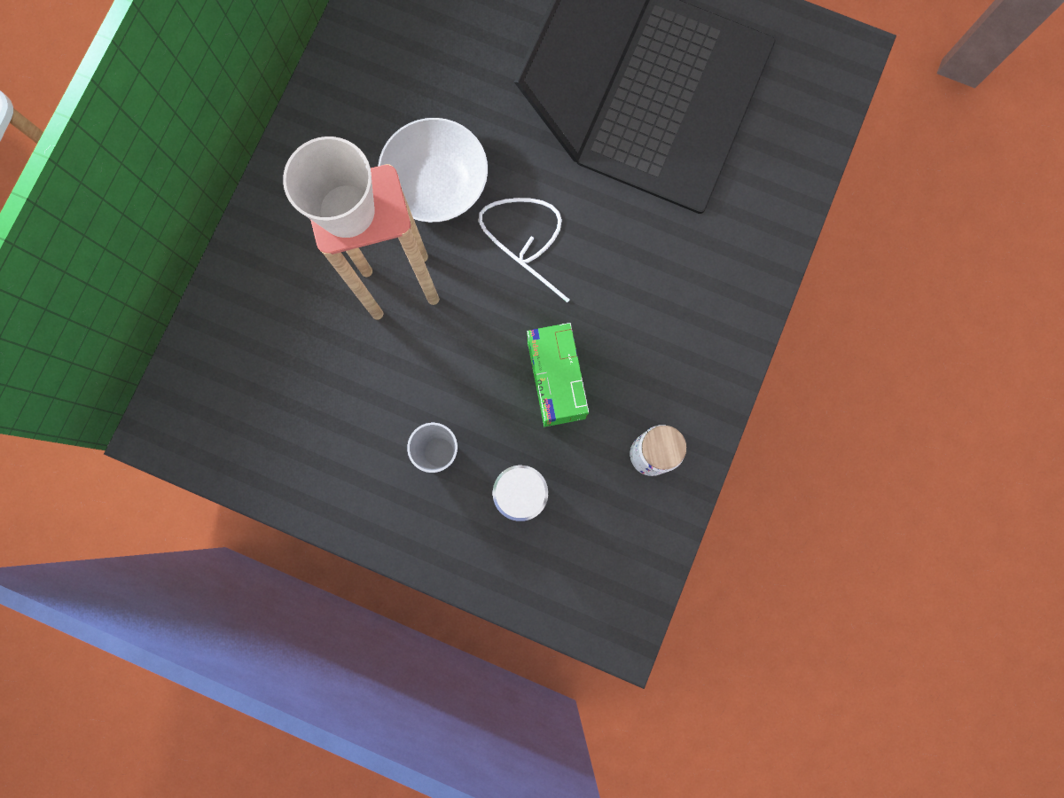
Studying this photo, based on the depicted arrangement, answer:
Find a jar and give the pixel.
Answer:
(658, 450)

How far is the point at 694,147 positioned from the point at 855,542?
42.70 inches

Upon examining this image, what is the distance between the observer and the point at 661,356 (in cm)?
123.4

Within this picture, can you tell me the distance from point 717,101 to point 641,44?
5.89 inches

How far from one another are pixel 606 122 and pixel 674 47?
166 millimetres

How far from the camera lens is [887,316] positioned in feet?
6.528

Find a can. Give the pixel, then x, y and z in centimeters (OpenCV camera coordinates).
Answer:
(520, 493), at (-1.6, 12.5, 109.5)

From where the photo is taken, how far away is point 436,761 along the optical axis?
1.067 metres

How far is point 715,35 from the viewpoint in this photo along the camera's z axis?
129.5cm

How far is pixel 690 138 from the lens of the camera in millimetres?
1271

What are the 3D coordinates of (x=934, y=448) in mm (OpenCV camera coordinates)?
(948, 116, 1944)

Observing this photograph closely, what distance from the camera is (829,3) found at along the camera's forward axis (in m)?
2.108

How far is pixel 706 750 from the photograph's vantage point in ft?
6.055

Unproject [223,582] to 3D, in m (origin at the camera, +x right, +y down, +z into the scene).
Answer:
(-0.578, 0.345, 1.549)

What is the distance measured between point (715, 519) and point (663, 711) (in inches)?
17.63

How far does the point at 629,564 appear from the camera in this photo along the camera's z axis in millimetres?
1190

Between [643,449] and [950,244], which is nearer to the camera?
[643,449]

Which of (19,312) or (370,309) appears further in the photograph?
(370,309)
